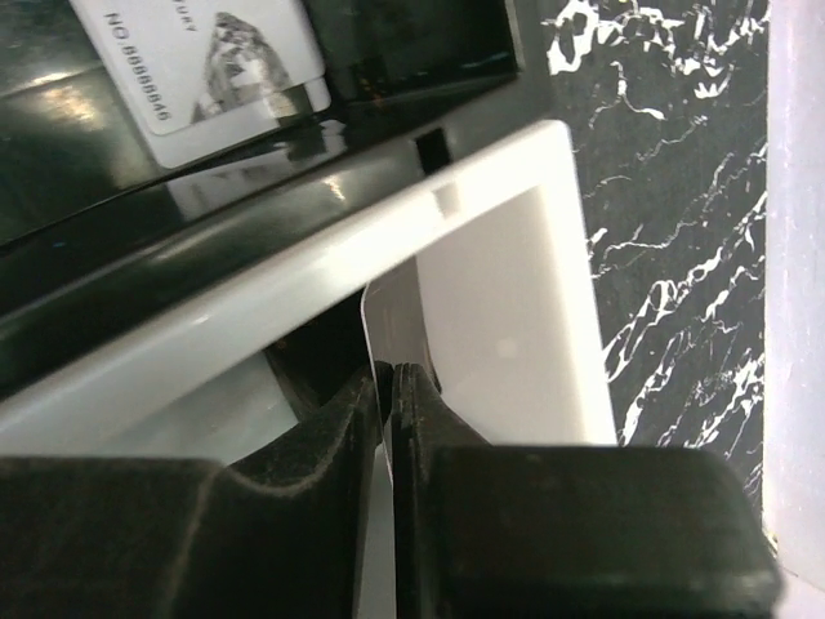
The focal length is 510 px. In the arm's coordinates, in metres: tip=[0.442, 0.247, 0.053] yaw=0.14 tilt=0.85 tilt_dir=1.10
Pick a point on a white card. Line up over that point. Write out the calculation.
White card: at (208, 74)
Going straight down, the gripper lands at: (362, 359)
Offset right in the image ≈ -0.038 m
Offset up in the image ≈ 0.081 m
Image right, in the arm's axes = (cos(yaw), sin(yaw)) = (cos(0.14), sin(0.14)) = (0.990, 0.140)
Image up, in the arm's axes = (-sin(yaw), cos(yaw)) = (-0.140, 0.990)
Move = offset right × image right + offset up × image up = -0.038 × (0.990, 0.140) + 0.081 × (-0.140, 0.990) = (-0.049, 0.075) m
Target = tip + move = (0.442, 0.247) + (-0.049, 0.075) = (0.393, 0.322) m
Distance to move = √((-0.049)² + 0.075²) = 0.090 m
Already lined up (within 0.02 m)? 0.090 ≥ 0.02, so no
